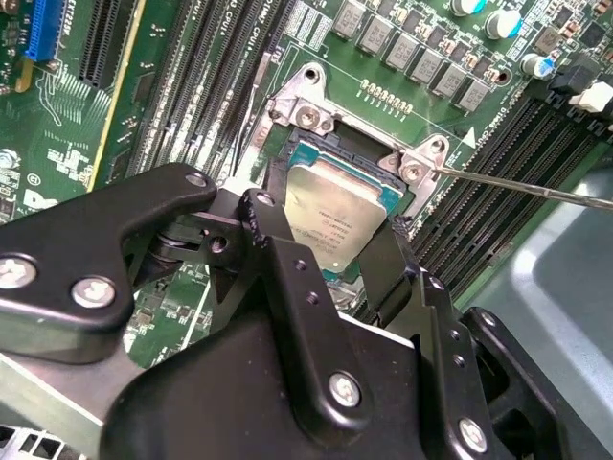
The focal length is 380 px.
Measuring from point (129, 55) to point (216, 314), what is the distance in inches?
2.92

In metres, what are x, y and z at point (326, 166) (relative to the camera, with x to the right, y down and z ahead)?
(0.008, -0.023, 0.139)

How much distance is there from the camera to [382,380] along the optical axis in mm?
76

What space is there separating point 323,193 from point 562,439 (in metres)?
0.097

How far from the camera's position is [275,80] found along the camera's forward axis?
136mm

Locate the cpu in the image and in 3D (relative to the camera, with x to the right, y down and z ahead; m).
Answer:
(338, 213), at (0.013, -0.006, 0.146)

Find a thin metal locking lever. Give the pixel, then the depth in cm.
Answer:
[535,189], 10.4 cm

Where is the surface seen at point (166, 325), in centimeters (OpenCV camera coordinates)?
(-7.1, 5.0, 19.3)

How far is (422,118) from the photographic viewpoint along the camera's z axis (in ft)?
0.470

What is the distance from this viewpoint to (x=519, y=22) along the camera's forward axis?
0.398 feet

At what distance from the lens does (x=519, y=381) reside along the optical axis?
0.094 meters

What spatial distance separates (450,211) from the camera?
0.532 feet

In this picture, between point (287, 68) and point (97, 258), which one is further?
point (287, 68)

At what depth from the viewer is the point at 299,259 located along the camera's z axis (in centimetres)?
8.7

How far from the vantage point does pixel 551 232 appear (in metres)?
0.166

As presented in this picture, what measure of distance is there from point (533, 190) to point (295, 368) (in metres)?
0.084

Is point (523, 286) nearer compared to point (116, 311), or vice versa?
point (116, 311)

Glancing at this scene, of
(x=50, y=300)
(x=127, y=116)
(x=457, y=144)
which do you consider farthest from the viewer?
(x=457, y=144)

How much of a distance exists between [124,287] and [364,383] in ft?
0.143
